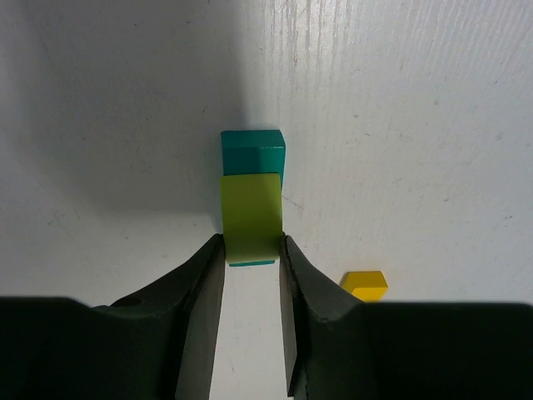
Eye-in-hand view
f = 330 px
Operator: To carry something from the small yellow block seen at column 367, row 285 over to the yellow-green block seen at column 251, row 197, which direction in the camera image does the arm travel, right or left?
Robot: left
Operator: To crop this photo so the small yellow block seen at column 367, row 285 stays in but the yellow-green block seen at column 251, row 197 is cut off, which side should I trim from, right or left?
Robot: left
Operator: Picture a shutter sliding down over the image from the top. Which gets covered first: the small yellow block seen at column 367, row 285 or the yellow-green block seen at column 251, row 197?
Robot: the yellow-green block
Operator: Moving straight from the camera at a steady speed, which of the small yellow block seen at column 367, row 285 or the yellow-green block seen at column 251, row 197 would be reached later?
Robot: the small yellow block
